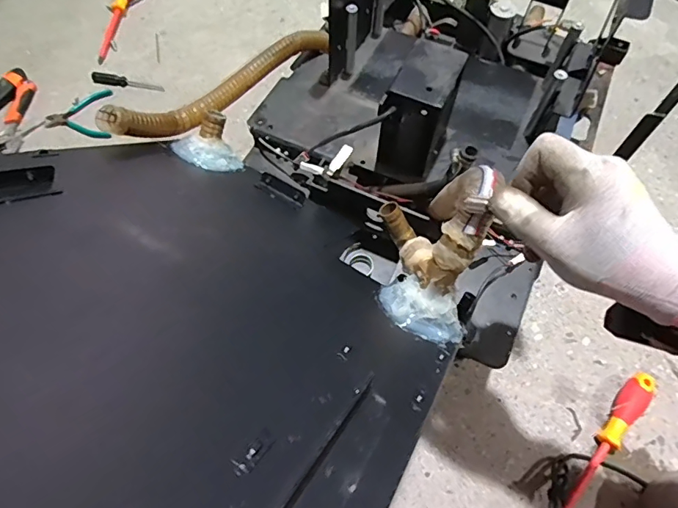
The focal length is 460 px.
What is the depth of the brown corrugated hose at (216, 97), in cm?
57.5
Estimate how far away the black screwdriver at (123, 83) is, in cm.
89.3
